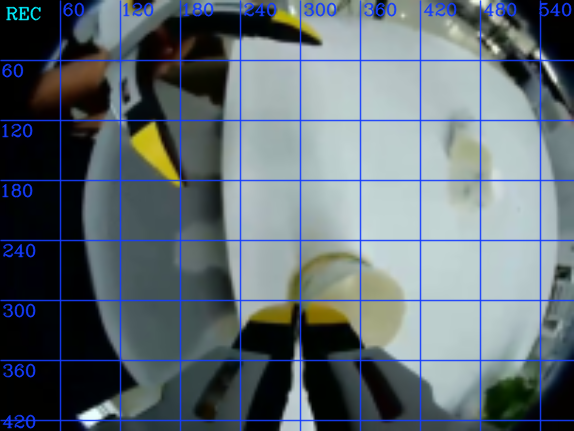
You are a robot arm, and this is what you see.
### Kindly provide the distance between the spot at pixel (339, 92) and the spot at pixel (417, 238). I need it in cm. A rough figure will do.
Approximately 24 cm.

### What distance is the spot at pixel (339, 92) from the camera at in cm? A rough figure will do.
Estimated at 23 cm.

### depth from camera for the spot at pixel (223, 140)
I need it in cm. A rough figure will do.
24 cm.

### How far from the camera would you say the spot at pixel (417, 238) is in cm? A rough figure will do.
Its depth is about 22 cm.

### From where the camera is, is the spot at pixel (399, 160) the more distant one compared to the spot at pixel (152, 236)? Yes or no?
Yes

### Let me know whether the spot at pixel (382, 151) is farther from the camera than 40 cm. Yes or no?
No

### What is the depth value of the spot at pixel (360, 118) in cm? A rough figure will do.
Roughly 23 cm from the viewpoint.

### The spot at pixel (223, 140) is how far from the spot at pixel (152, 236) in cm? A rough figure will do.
Close to 16 cm.

